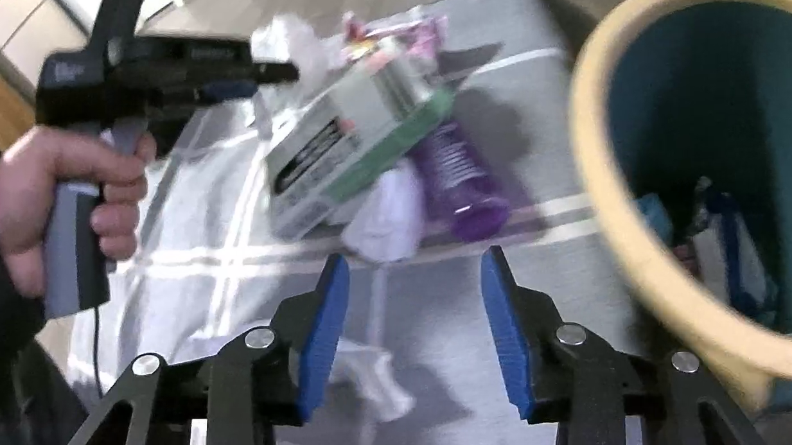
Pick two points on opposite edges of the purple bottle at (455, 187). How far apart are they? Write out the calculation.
True size ≈ 6.1 cm
Edge pixels: (427, 136), (484, 239)
Size in pixels = sqrt((484 - 427)^2 + (239 - 136)^2) = 118 px
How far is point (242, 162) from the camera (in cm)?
32.0
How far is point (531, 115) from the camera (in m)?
0.23
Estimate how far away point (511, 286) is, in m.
0.10
